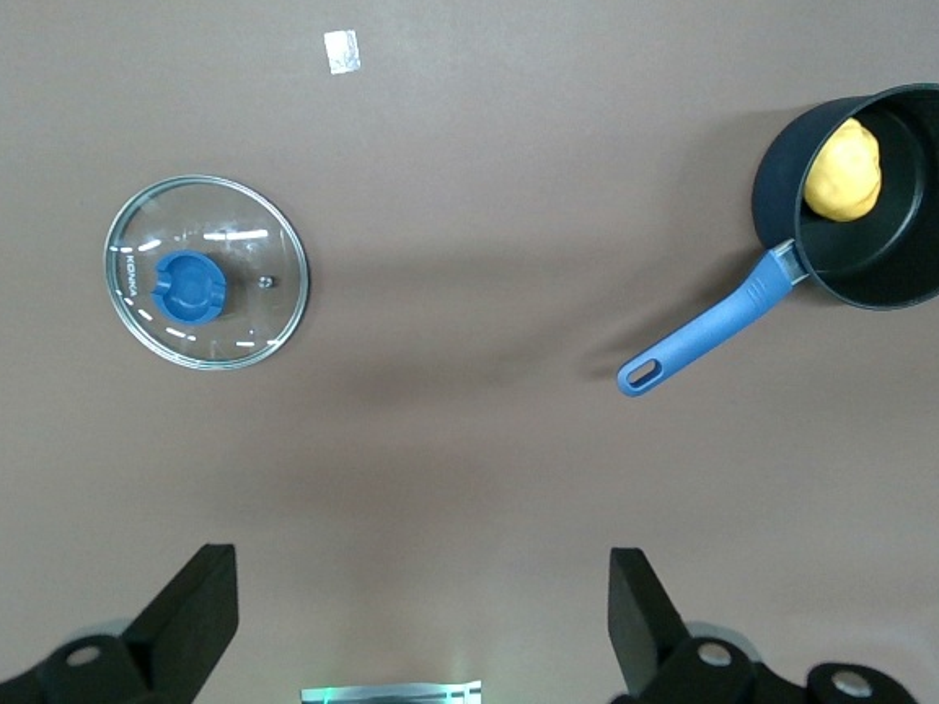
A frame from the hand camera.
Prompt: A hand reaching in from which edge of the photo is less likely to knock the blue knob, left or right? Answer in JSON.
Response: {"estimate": "right"}

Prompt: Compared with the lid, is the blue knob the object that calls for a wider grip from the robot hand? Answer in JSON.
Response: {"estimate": "no"}

